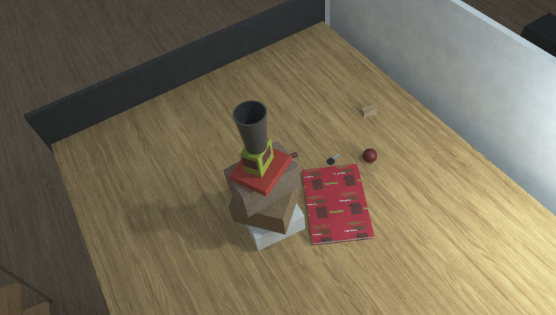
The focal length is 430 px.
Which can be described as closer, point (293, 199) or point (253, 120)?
point (253, 120)

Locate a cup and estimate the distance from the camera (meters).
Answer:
[254,132], 0.838 meters

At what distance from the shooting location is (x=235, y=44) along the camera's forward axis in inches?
60.91

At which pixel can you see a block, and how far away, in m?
(368,111), 1.357 m

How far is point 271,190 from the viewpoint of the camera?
39.21 inches

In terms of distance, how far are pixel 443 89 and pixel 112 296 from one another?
44.04 inches

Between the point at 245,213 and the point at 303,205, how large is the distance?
0.212 m

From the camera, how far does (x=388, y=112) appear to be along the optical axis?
1375 mm

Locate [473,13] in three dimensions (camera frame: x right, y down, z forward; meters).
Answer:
(0.502, -0.370, 1.105)

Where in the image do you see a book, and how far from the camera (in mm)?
(337,204), 1171 mm

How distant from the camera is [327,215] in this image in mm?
1155

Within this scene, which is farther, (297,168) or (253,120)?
(297,168)

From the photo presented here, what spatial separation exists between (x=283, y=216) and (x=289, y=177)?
0.305 ft

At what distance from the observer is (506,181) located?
1185mm

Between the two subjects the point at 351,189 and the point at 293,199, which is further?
the point at 351,189

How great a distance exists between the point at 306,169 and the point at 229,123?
32.3 centimetres

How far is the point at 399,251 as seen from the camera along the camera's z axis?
1.089 m

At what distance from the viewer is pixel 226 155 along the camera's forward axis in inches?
52.25

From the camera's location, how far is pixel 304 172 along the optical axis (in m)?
1.246

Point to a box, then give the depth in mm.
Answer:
(257, 161), 905 mm

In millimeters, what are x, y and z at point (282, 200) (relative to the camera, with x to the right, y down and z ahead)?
(10, 104, 1039)
